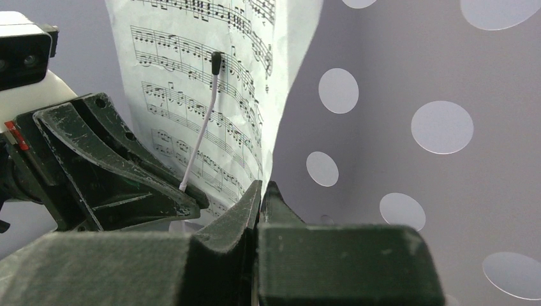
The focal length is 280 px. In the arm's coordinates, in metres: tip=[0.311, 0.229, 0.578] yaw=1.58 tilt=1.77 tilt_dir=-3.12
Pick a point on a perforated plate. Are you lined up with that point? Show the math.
Perforated plate: pixel (383, 160)
Where the gripper would land if lowered vertically: (264, 186)
Gap right in the image ≈ 0.050 m
Gap up in the image ≈ -0.015 m, after correcting for the viewing angle (in raw pixels, the point is above the landing spot)
Image right, in the arm's axes = (cos(yaw), sin(yaw)) = (cos(1.58), sin(1.58)) = (-0.009, 1.000)
Image up, in the arm's axes = (-sin(yaw), cos(yaw)) = (-1.000, -0.009)
Move = gap right × image right + gap up × image up = 0.050 × (-0.009, 1.000) + (-0.015) × (-1.000, -0.009) = (0.015, 0.050) m
New position = tip + move = (0.311, 0.229) + (0.015, 0.050) = (0.326, 0.279) m
Distance to move = √(0.015² + 0.050²) = 0.052 m
Lined up (within 0.02 m)? 0.052 ≥ 0.02, so no
